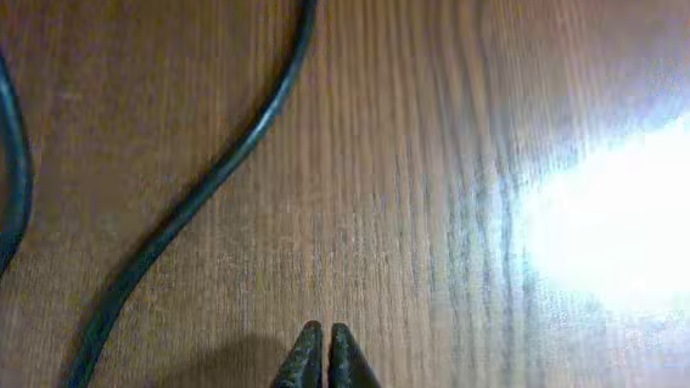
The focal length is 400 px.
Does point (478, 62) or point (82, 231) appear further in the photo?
point (478, 62)

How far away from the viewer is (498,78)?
0.451 feet

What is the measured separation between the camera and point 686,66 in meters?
0.145

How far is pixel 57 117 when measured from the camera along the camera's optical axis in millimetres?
121

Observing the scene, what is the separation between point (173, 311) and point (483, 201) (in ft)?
0.325

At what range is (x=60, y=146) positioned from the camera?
0.391 ft

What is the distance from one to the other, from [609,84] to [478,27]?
0.049 meters

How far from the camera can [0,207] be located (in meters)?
0.113

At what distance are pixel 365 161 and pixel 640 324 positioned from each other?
0.097 meters

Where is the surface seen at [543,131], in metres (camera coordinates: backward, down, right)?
(-0.134, -0.021, 0.066)

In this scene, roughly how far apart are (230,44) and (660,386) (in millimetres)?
169

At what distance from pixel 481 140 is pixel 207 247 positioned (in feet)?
0.305

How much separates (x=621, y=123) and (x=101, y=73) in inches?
6.87

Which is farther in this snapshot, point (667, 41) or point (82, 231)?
point (667, 41)

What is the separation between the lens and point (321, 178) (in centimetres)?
12.4

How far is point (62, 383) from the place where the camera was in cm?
10.4

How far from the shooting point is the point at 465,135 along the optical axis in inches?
5.17

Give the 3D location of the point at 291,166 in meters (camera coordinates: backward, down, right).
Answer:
(-0.124, -0.009, -0.017)

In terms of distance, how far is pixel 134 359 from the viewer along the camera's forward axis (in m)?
0.107

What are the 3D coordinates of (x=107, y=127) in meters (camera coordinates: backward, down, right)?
(-0.122, -0.021, -0.075)

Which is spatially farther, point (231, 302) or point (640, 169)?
point (640, 169)
